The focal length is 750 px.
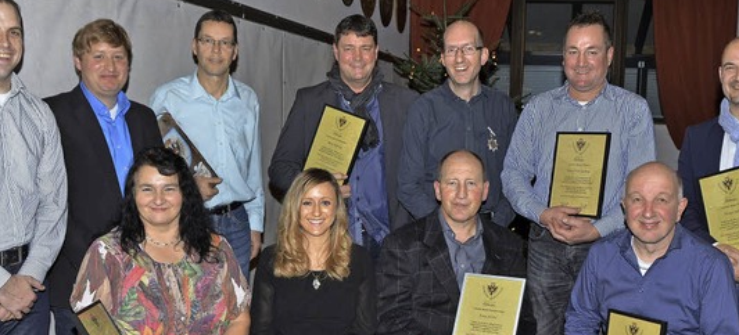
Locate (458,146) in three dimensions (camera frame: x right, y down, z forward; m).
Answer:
(0.38, -0.09, 3.24)

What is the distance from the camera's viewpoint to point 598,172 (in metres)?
2.94

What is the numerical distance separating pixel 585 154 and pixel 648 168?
44 centimetres

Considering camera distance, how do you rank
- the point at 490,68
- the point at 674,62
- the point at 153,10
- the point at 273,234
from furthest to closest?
the point at 674,62
the point at 490,68
the point at 273,234
the point at 153,10

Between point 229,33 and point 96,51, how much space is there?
73cm

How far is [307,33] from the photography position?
5.88 metres

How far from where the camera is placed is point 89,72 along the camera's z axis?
8.97 ft

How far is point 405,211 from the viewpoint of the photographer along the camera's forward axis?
330cm

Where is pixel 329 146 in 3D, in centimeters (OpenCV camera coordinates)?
(-17, -9, 317)

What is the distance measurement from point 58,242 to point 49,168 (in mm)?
258

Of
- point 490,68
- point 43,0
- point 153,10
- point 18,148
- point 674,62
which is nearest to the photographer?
point 18,148

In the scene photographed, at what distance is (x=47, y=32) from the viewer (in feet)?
9.63

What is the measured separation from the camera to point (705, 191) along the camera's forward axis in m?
2.76

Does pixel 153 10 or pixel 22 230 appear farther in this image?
pixel 153 10

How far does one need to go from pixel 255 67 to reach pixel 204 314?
8.70ft

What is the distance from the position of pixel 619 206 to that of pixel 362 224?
1077 millimetres

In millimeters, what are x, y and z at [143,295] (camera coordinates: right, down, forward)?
(-743, 421, 2445)

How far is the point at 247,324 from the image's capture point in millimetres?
2657

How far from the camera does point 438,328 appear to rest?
282 cm

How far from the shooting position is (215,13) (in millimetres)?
3354

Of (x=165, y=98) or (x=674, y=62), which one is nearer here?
(x=165, y=98)

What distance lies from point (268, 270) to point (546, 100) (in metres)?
1.39

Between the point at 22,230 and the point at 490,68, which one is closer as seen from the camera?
the point at 22,230
